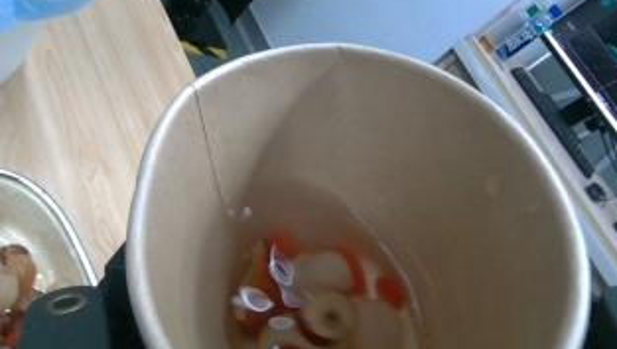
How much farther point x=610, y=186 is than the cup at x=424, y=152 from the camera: 1539 mm.
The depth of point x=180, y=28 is 1607 mm.
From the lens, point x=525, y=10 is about 1344 mm away.
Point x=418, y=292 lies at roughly 125 mm from the camera.
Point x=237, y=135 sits 100 mm from the camera.
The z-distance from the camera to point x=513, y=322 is 82 mm.
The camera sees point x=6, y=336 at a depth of 195 mm.
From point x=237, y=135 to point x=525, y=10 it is 1496 mm.
